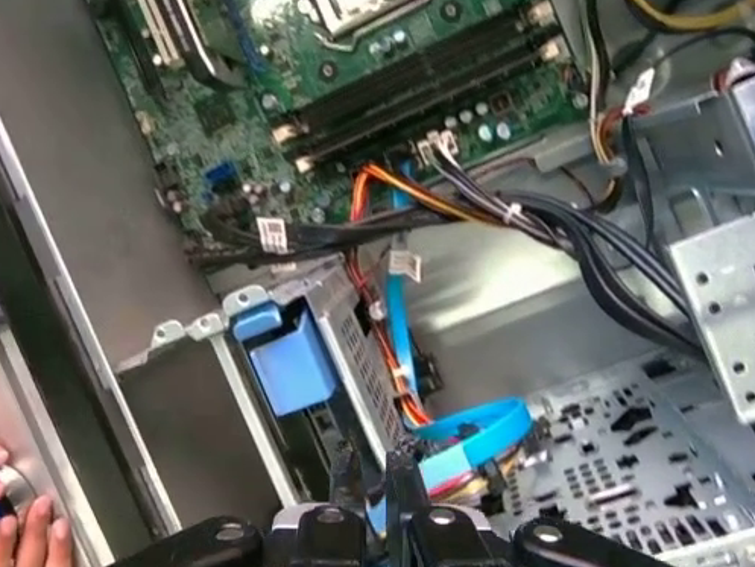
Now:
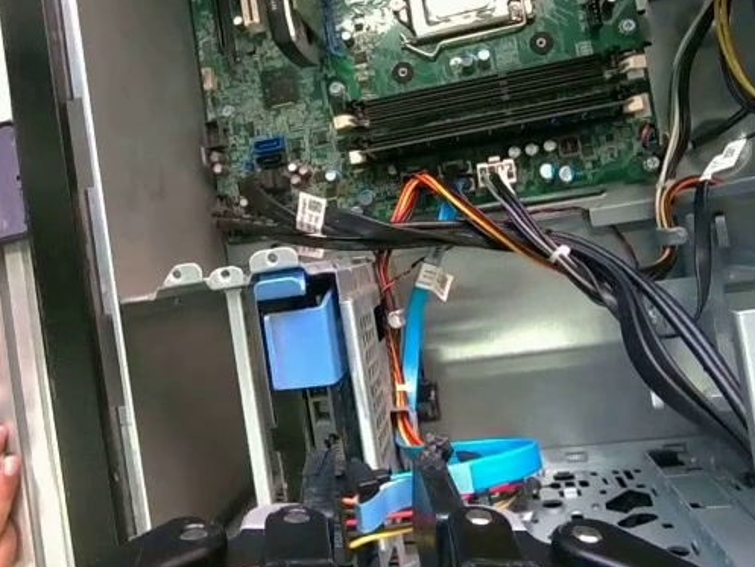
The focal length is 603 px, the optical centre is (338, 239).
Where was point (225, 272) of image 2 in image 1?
[204, 322]
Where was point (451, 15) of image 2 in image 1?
[360, 5]
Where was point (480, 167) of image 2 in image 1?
[422, 146]
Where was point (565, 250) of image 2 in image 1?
[516, 207]
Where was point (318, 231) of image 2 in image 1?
[284, 249]
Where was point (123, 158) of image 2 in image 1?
[83, 230]
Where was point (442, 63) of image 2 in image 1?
[363, 52]
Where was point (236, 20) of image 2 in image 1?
[156, 60]
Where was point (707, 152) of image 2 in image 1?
[631, 75]
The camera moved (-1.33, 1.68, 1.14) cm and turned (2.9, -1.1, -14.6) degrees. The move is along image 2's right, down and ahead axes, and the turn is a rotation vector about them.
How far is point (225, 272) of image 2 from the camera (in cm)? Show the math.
In image 1: (204, 322)
Lens distortion: small
With the camera's turn undone = (204, 322) rotated by (-2.9, 1.1, 14.6) degrees = (195, 317)
Parallax in y = 317 - 272 = 45 px
Pixels from centre = 317 - 239 = 78 px
Depth = (focal length * move down - pixels from centre * move ahead) / parallax = (603 * 1.68 - 78 * 1.14) / 45 = (1013.04 - 88.92) / 45 = 924.12 / 45 = 20.5 cm
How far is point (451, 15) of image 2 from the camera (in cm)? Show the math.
In image 1: (360, 5)
Lens distortion: small
With the camera's turn undone = (360, 5) rotated by (-2.9, 1.1, 14.6) degrees = (425, 53)
Parallax in y = 53 - 15 = 38 px
Pixels from centre = 53 - 239 = -186 px
Depth = (focal length * move down - pixels from centre * move ahead) / parallax = (603 * 1.68 - (-186) * 1.14) / 38 = (1013.04 - (-212.04)) / 38 = 1225.08 / 38 = 32.2 cm
